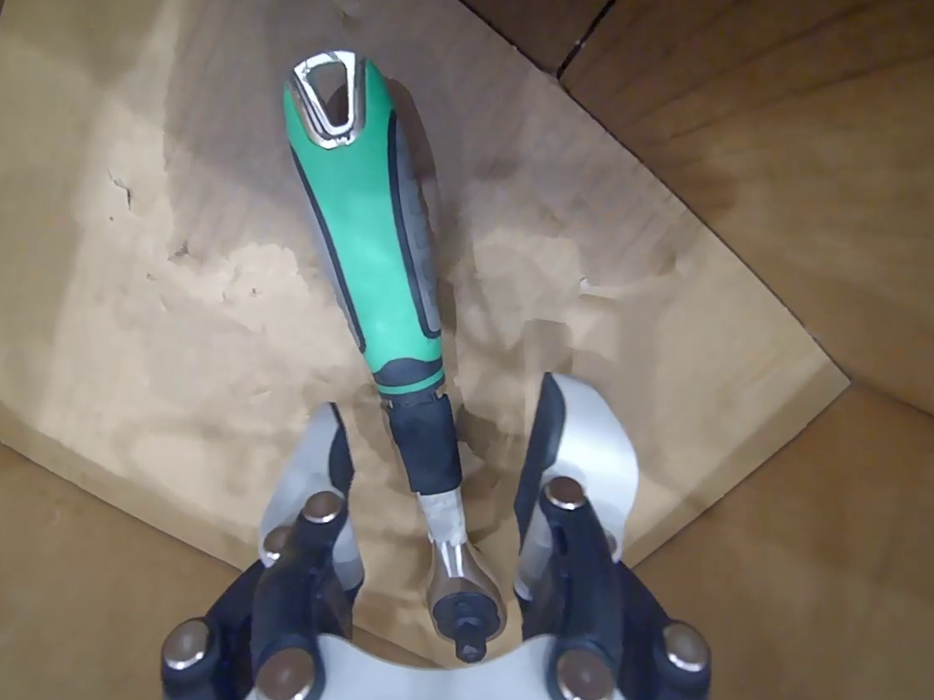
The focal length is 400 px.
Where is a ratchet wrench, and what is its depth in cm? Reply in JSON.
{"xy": [367, 232], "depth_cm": 10.0}
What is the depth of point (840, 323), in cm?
10.9
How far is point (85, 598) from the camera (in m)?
0.14
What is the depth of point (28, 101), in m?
0.11
